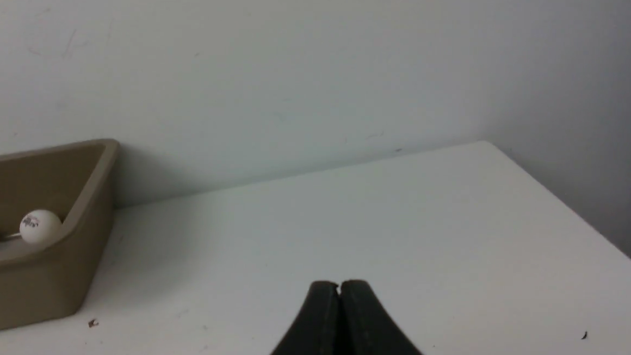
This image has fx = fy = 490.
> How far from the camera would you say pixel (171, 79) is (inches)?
21.8 in
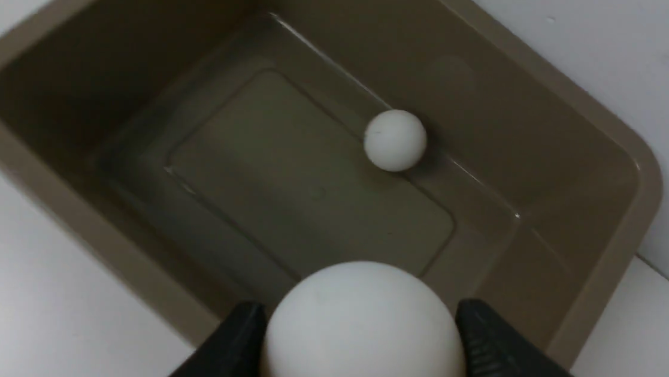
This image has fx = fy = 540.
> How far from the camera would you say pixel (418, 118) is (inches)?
15.6 in
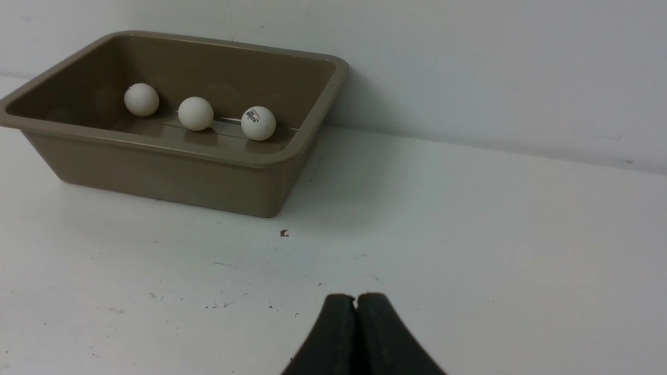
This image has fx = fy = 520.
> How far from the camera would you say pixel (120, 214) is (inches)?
20.5 in
